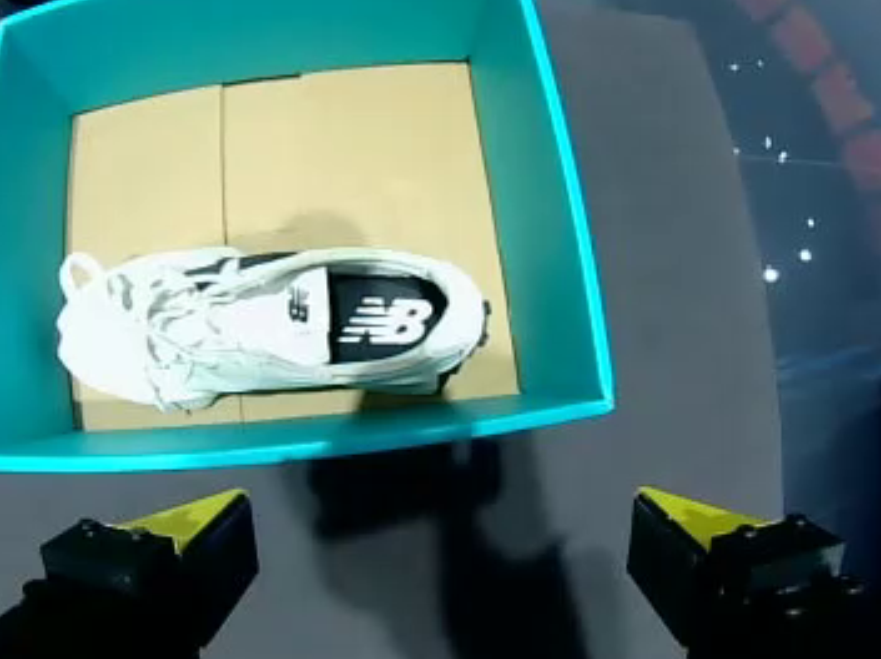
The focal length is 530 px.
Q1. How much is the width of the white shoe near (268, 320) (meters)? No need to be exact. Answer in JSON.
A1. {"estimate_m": 0.08}

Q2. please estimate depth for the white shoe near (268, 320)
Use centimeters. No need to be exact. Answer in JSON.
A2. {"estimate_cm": 28}

